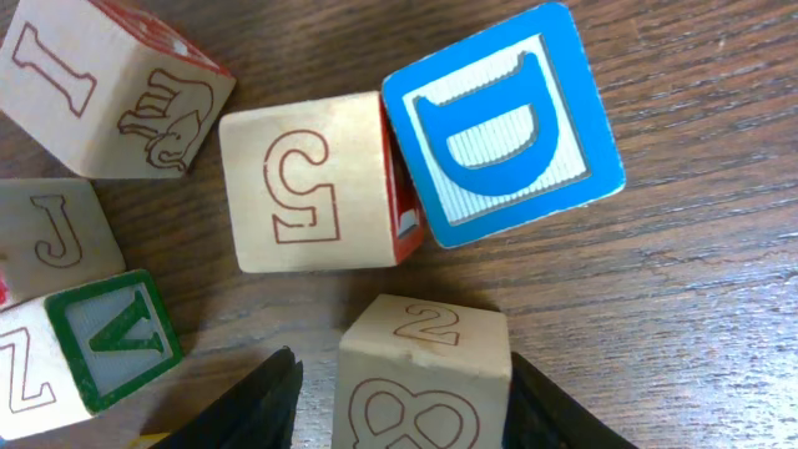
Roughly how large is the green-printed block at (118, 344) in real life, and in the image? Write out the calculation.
True span ≈ 2.9 cm
Opposite edges: (94, 283), (137, 388)
Apparent span = √((137 − 94)² + (388 − 283)²) = 113 px
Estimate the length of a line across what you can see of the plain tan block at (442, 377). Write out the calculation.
True span ≈ 3.2 cm
Opposite edges: (339, 370), (509, 382)
Apparent span = √((509 − 339)² + (382 − 370)²) = 170 px
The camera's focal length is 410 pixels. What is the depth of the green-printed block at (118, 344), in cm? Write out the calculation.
Depth = focal length × true span / apparent span = 410 × 2.9 / 113 = 10.5 cm
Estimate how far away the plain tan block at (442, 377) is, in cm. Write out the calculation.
Depth = focal length × true span / apparent span = 410 × 3.2 / 170 = 7.7 cm
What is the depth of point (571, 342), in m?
0.094
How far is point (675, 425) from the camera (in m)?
0.091
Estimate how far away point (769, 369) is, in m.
0.085
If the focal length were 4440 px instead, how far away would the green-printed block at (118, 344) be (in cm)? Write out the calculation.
Depth = focal length × true span / apparent span = 4440 × 2.9 / 113 = 113.9 cm
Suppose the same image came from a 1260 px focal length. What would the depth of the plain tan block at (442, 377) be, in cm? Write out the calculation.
Depth = focal length × true span / apparent span = 1260 × 3.2 / 170 = 23.7 cm
